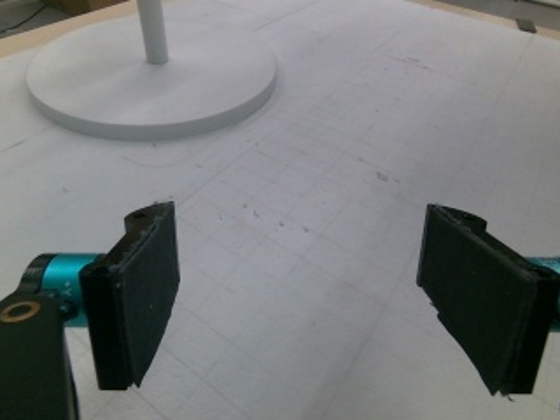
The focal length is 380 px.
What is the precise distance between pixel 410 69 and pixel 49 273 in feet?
1.251

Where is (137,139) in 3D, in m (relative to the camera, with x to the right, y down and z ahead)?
(-0.100, -0.049, 0.260)

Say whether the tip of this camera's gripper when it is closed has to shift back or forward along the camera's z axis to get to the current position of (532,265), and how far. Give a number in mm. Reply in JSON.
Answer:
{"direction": "back", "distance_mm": 40}

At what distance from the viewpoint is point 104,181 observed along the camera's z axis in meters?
0.231

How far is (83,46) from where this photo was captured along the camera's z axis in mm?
335

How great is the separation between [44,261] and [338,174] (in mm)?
200

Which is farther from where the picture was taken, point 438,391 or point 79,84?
point 79,84

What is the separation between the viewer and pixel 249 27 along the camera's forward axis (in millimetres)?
420

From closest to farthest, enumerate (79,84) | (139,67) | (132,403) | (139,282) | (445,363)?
(139,282) < (132,403) < (445,363) < (79,84) < (139,67)

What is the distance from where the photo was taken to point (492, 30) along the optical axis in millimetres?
478

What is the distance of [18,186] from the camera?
22.1 cm

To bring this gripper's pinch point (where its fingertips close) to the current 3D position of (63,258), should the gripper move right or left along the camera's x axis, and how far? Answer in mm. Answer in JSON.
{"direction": "left", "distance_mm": 52}

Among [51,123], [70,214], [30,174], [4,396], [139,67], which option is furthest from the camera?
[139,67]

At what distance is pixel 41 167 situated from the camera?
0.771ft

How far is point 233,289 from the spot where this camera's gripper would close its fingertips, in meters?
0.084

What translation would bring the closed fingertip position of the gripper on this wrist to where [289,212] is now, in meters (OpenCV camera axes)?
(0.001, -0.006, 0.112)

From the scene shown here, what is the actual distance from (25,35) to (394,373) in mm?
473

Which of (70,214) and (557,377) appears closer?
(557,377)

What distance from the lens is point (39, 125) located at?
0.872ft

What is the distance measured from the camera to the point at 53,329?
0.060m

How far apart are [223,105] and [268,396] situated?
0.204 meters

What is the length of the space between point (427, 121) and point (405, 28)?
20.5 centimetres

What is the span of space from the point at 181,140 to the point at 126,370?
212 millimetres

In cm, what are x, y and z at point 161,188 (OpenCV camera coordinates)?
(-7.3, -1.3, 23.1)

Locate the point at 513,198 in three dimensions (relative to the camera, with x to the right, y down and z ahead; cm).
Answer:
(15.2, -0.7, 25.4)

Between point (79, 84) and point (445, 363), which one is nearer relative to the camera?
point (445, 363)

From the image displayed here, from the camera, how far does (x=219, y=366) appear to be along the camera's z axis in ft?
0.523
